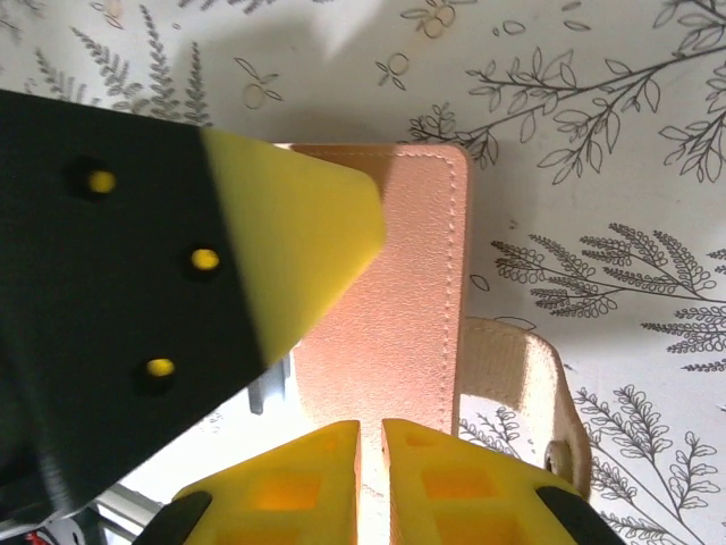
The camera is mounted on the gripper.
### Depth check: which is nearer the camera, the card holder at (396, 329) or pixel (32, 493)?
Options: the card holder at (396, 329) | pixel (32, 493)
pixel (32, 493)

### what is distance of pixel (471, 148) to the camera
Options: 11.8 cm | 18.5 cm | 7.5 cm
11.8 cm

### What's the distance from my viewpoint to pixel (78, 523)?
Options: 5.7 cm | 9.7 cm | 16.6 cm | 28.3 cm
28.3 cm

### Measure how far the card holder at (396, 329) and pixel (471, 148) are from each other.
Options: 2.8 cm | 5.2 cm
5.2 cm

### What's the z-distance of pixel (411, 217) from the camera?
Options: 4.9 cm | 10.5 cm | 22.1 cm
10.5 cm

### Can you tell how far pixel (686, 365) is from the camera?
Options: 32.4 cm | 18.7 cm | 10.7 cm | 56.3 cm
10.7 cm

